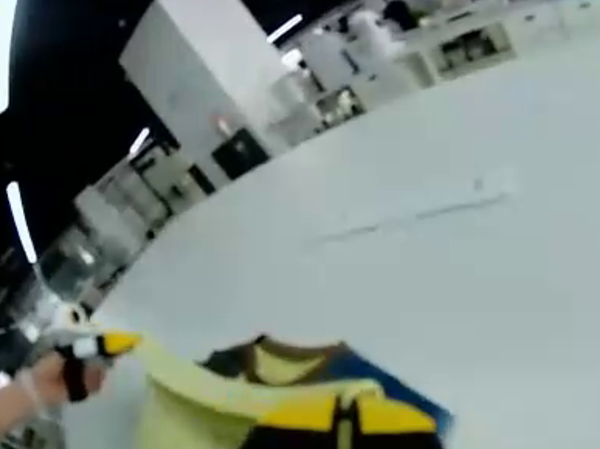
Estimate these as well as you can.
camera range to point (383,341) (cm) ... 26.1
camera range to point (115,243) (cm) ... 544.6
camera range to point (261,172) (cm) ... 121.1
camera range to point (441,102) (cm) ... 65.3
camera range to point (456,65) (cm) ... 376.3
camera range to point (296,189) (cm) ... 75.9
